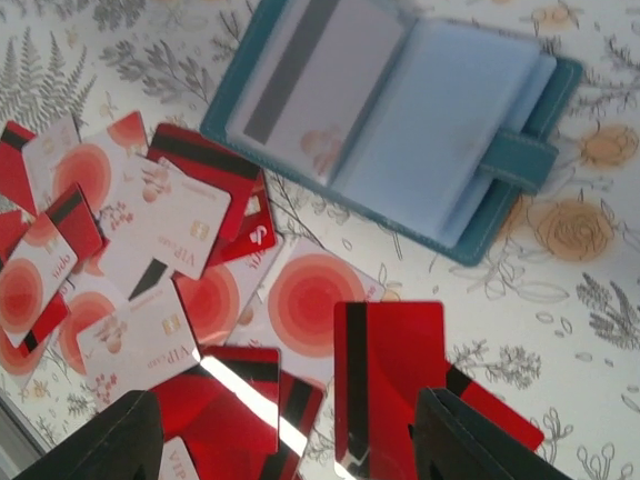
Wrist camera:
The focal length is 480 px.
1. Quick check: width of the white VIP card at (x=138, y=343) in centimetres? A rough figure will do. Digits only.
5
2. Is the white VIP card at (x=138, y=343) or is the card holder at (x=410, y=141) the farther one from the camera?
white VIP card
